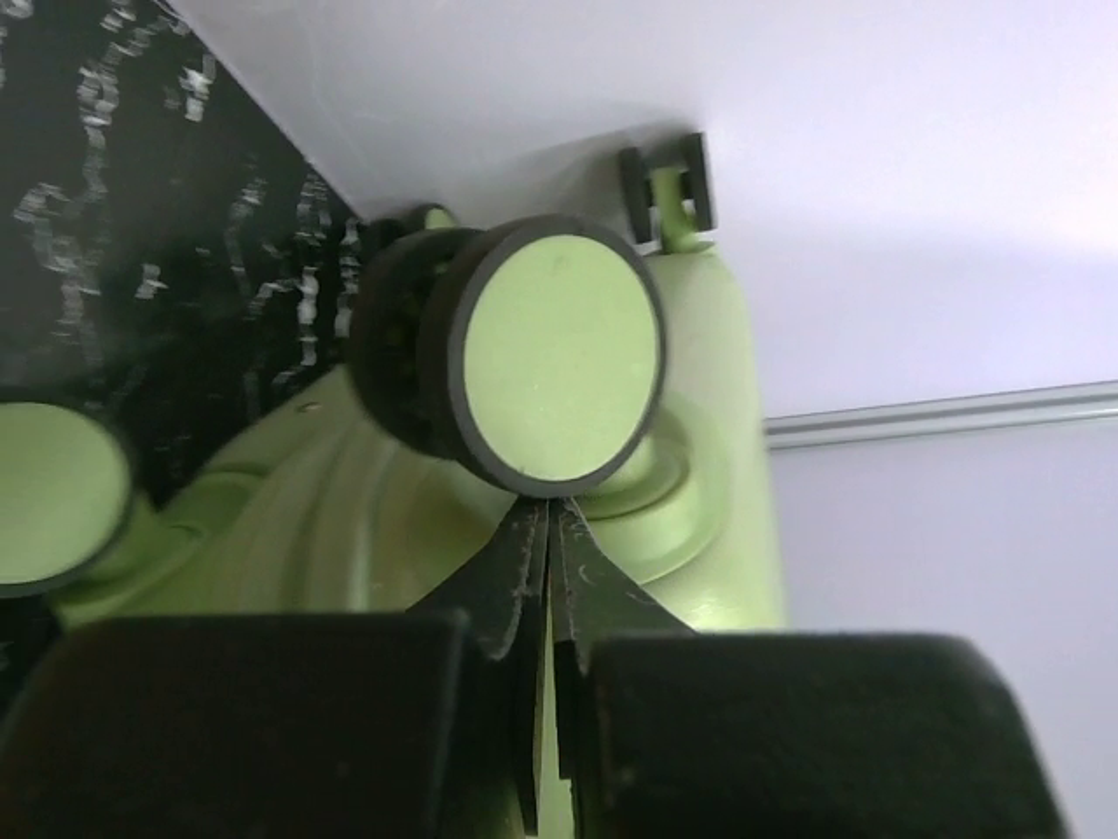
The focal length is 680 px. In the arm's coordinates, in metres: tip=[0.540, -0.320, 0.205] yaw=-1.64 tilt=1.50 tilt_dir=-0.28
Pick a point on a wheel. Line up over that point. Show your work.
Wheel: pixel (631, 165)
Spot straight below the gripper: (88, 556)
Offset right in the image ≈ 0.142 m
Offset up in the image ≈ 0.263 m
Image right, in the arm's axes = (cos(yaw), sin(yaw)) = (cos(-1.64), sin(-1.64)) = (-0.069, -0.998)
Image up, in the arm's axes = (-sin(yaw), cos(yaw)) = (0.998, -0.069)
Move = offset right × image right + offset up × image up = 0.142 × (-0.069, -0.998) + 0.263 × (0.998, -0.069) = (0.253, -0.160) m
New position = tip + move = (0.540, -0.320) + (0.253, -0.160) = (0.793, -0.480) m
Length of the move = √(0.253² + (-0.160)²) = 0.299 m
Already lined up (within 0.02 m)? 0.299 ≥ 0.02, so no
